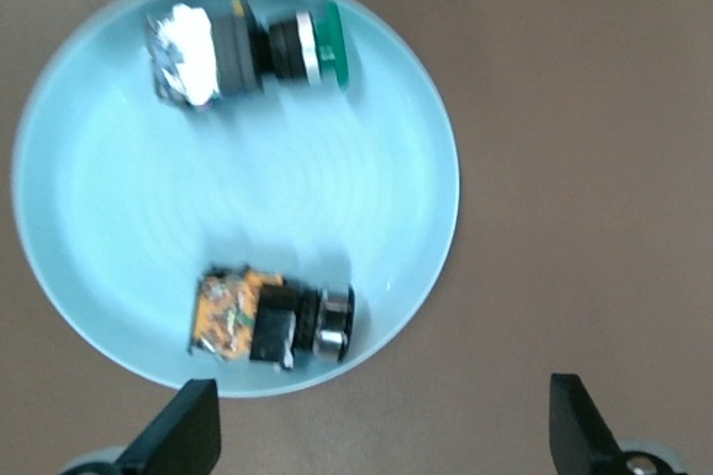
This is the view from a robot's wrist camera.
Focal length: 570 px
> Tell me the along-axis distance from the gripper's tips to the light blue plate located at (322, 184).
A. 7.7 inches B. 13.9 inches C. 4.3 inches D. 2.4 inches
C.
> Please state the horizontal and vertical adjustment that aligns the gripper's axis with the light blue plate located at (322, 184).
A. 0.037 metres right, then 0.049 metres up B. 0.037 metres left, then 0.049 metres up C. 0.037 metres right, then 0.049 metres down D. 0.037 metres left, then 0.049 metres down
B.
